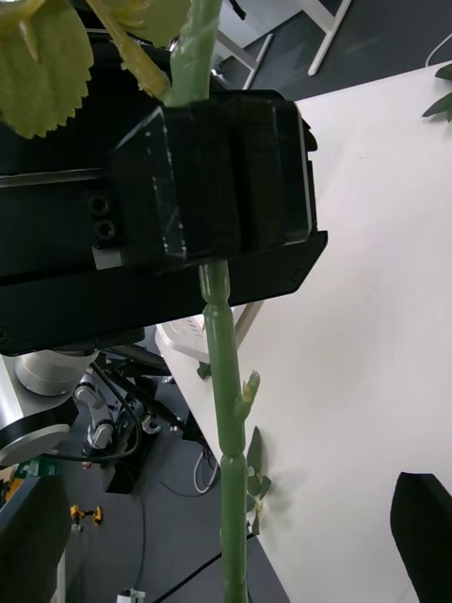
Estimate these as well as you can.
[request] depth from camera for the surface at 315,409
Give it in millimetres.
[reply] 516 millimetres.
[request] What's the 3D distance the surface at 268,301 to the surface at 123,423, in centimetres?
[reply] 226.6 centimetres.
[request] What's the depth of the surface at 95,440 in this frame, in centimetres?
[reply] 258.5 centimetres.
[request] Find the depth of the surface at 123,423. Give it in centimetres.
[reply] 263.7 centimetres.
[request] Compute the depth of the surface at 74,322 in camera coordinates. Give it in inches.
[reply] 4.6 inches.
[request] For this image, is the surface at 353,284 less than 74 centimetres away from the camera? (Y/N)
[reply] Y.
